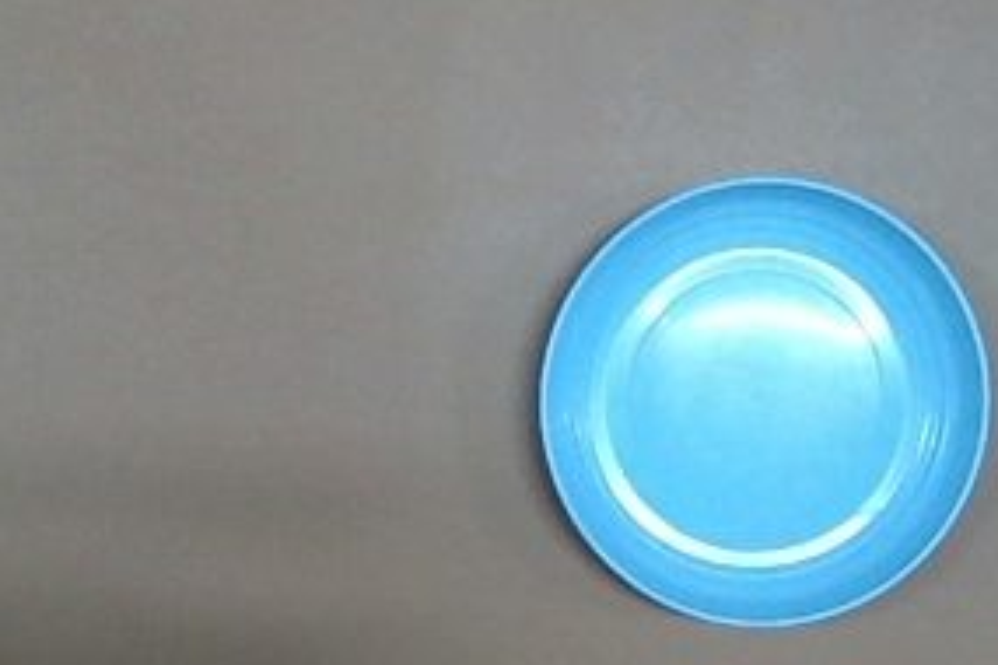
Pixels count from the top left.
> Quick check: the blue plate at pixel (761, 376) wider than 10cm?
yep
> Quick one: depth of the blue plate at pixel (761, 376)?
It's about 611mm away.
